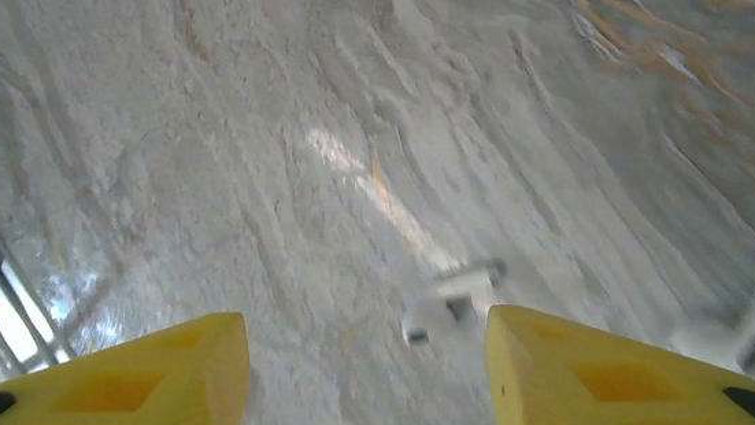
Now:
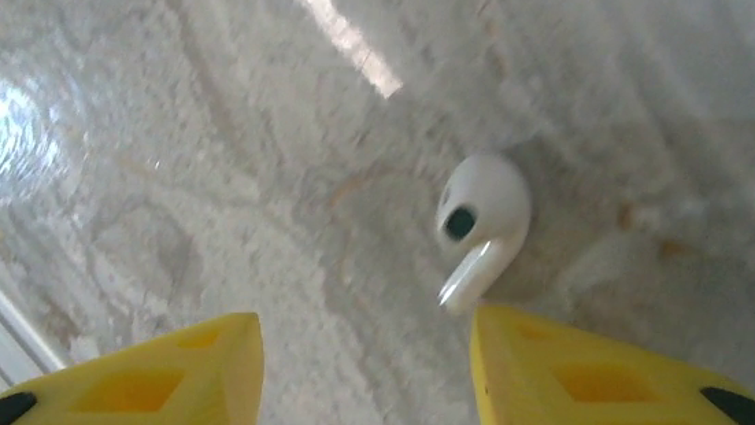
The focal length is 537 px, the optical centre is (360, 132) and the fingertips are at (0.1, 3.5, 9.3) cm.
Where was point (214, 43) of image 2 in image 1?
[275, 252]
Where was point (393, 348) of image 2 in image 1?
out of view
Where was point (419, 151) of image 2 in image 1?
[385, 309]
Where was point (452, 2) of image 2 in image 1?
[391, 230]
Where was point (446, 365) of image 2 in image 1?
out of view
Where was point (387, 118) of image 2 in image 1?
[366, 291]
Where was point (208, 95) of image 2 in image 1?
[272, 281]
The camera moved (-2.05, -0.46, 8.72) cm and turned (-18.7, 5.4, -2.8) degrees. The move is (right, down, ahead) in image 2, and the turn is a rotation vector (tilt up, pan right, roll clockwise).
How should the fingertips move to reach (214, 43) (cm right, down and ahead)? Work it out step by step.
Same point in image 1: (275, 252)
Lens distortion: small
Corrected for the turn = (275, 252) rotated by (18.7, -5.4, 2.8) degrees = (222, 70)
Shift in y = 70 - 43 = 27 px
Pixels from centre = 70 - 132 = -62 px
Depth = (focal length · move down - pixels from centre · move ahead) / shift = (537 · (-0.46) - (-62) · 8.72) / 27 = (-247.02 - (-540.64)) / 27 = 293.62 / 27 = 10.9 cm
Right of the camera = (x - centre x) · depth / focal length = (214 - 360) · 10.9 / 537 = -3.0 cm
Down from the camera = (y - centre y) · depth / focal length = (43 - 132) · 10.9 / 537 = -1.8 cm
From the fingertips = (right, down, depth) - fingertips = (-3.0, -1.8, 10.9) - (0.1, 3.5, 9.3) = (-3.1, -5.3, 1.6) cm
Between the fingers? no
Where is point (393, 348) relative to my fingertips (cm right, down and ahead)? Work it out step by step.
Same point in image 1: out of view, so can't triangulate
Estimated depth ≈ 11.1 cm
Right of the camera = (x - centre x) · depth / focal length = (393 - 360) · 11.1 / 537 = 0.7 cm
Down from the camera = (y - centre y) · depth / focal length = (348 - 132) · 11.1 / 537 = 4.5 cm
From the fingertips = (right, down, depth) - fingertips = (0.7, 4.5, 11.1) - (0.1, 3.5, 9.3) = (0.6, 1.0, 1.8) cm
Between the fingers? maybe
